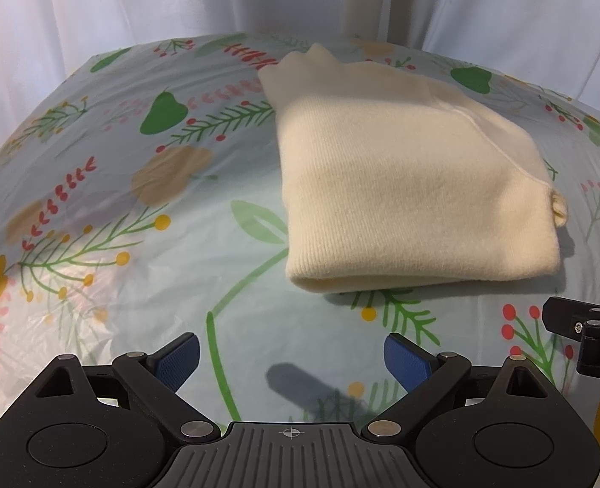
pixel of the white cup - Not in view.
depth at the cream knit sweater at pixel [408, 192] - 18.8cm.
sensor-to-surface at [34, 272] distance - 21.6cm.
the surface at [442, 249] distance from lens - 17.6cm.
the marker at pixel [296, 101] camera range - Not visible.
